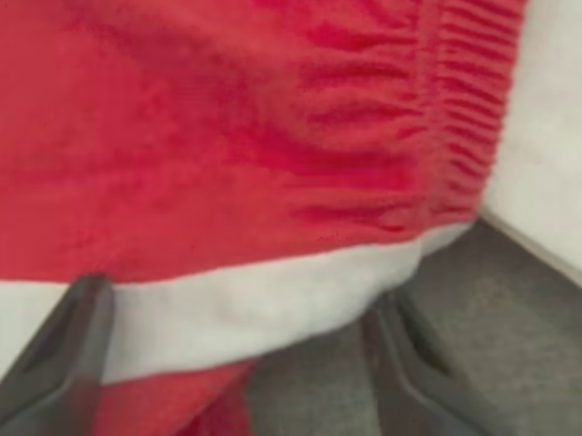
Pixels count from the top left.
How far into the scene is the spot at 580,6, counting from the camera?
That's 10.6 cm.
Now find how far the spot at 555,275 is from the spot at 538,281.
About 0.3 cm, straight-line.
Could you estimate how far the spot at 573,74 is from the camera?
Approximately 10.4 cm.
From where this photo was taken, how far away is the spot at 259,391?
Close to 11.8 cm.
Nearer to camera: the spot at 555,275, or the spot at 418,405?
It looks like the spot at 418,405 is nearer.
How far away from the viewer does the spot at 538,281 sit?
Approximately 11.2 cm.
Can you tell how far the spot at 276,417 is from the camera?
Maybe 11.6 cm.
